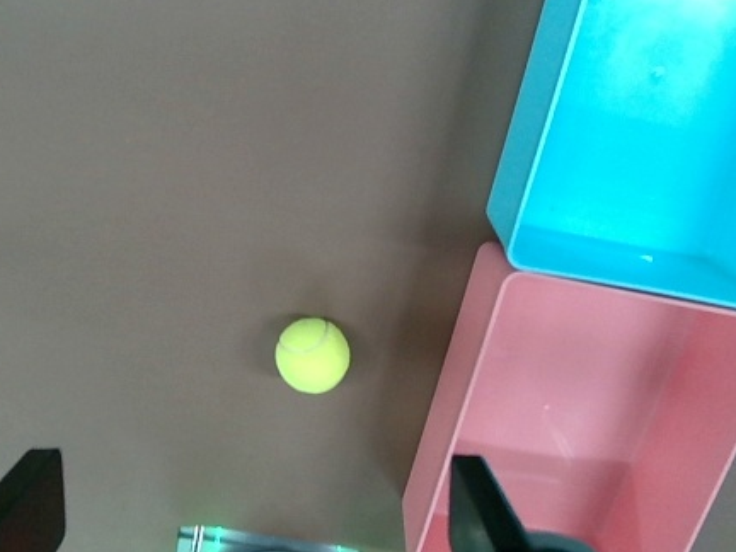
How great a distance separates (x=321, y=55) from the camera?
533 mm

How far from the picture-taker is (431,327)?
0.639m

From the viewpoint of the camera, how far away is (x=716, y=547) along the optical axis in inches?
30.33

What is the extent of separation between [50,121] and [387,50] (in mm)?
293

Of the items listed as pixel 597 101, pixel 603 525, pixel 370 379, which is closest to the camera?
pixel 597 101

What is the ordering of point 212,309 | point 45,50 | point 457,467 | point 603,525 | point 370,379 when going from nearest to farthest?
point 457,467
point 45,50
point 212,309
point 370,379
point 603,525

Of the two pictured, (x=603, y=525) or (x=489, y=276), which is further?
(x=603, y=525)

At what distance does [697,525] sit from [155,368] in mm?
509

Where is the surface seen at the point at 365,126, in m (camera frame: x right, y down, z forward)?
(-0.003, -0.128, 0.560)

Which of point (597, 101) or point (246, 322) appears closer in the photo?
point (597, 101)

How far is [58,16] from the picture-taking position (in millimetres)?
500

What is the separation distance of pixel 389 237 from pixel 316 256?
0.225 feet

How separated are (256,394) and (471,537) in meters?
0.536

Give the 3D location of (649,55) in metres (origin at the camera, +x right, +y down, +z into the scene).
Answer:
(0.235, -0.185, 0.560)

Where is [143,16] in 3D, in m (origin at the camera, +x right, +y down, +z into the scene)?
(-0.182, -0.211, 0.507)

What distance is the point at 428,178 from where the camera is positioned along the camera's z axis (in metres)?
0.583

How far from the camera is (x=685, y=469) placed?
64.4 cm

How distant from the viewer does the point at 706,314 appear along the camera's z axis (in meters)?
0.643

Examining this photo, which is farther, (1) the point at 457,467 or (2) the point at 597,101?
(2) the point at 597,101

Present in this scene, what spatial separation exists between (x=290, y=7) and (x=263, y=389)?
1.166 ft

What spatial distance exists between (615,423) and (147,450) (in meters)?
0.473

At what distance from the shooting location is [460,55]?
0.545 meters

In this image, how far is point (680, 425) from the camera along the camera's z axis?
65.7 centimetres
